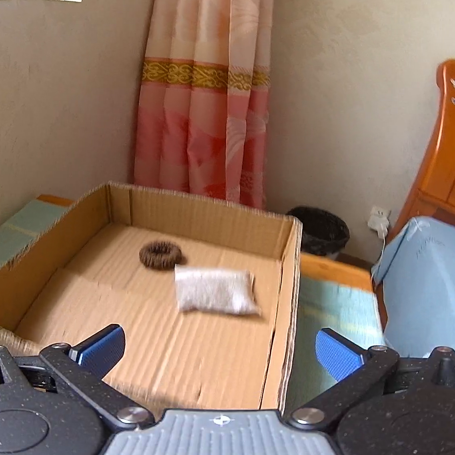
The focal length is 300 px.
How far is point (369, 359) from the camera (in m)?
0.080
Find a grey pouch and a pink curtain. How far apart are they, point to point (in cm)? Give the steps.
Grey pouch: at (216, 291), depth ≈ 29.0 cm
Pink curtain: at (204, 106), depth ≈ 66.5 cm
Gap in the image plane ≈ 41.2 cm
Depth gap = 66.5 − 29.0 = 37.5 cm
Straight-line distance = √(gap in the image plane² + depth gap²) = √(41.2² + 37.5²) = 55.7 cm
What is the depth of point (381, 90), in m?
0.828
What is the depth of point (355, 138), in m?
0.967
